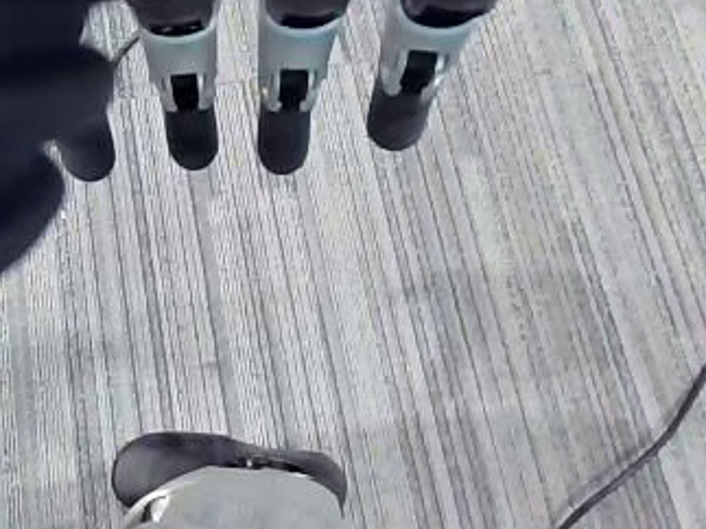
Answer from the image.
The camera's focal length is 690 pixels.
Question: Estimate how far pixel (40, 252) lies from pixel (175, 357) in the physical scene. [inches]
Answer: About 6.2 inches.

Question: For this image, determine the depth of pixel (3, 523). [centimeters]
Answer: About 55.6 centimeters.

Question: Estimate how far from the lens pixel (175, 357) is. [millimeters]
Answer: About 598 millimeters.

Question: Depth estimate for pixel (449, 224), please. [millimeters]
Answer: About 680 millimeters.

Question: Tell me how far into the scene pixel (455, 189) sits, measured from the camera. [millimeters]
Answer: About 687 millimeters.

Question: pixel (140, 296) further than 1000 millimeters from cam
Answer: No.

